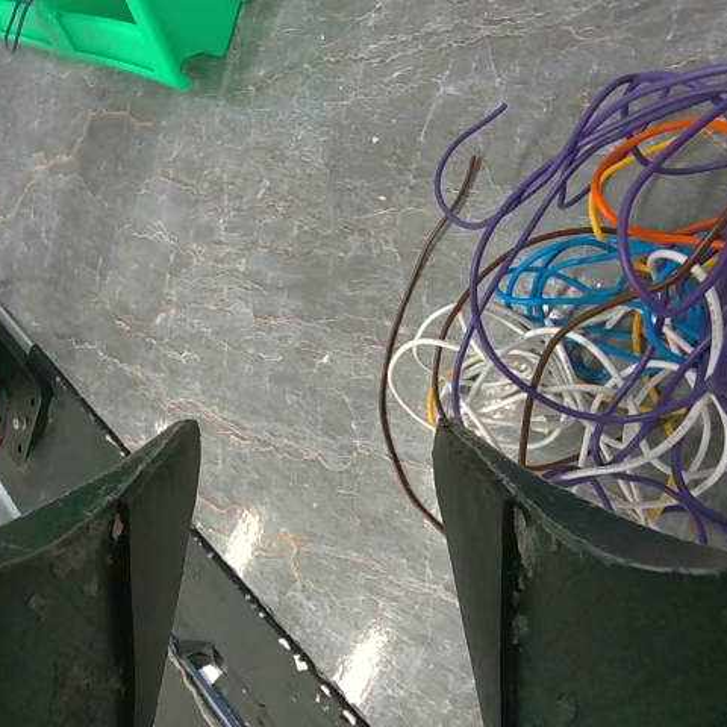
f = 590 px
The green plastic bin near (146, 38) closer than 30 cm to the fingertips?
yes
